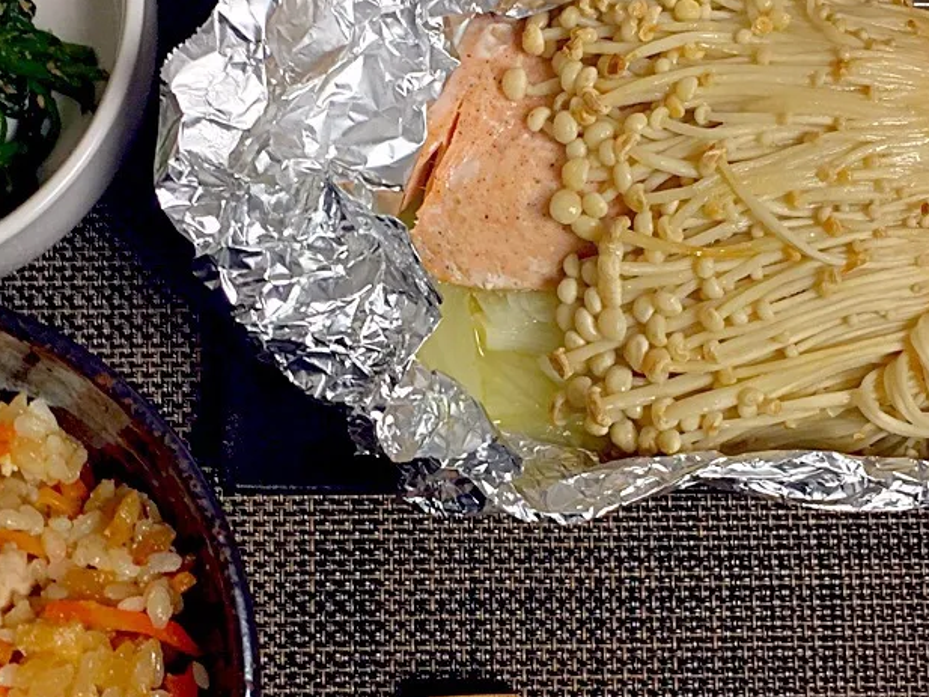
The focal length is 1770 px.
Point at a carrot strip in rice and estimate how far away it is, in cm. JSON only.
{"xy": [121, 622], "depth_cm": 31.8}
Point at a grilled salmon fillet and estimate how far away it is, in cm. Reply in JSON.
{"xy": [523, 166], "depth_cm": 36.4}
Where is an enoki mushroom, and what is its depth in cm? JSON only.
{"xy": [767, 206], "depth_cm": 36.3}
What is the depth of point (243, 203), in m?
0.34
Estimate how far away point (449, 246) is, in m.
0.37
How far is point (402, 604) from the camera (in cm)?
38.3
